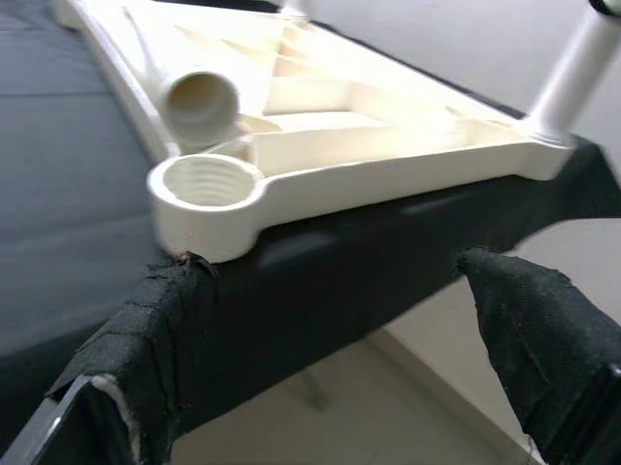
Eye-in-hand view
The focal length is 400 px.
| the threaded corner socket @ column 206, row 185 farther than point column 515, row 384 by (centimetres) | 15 |
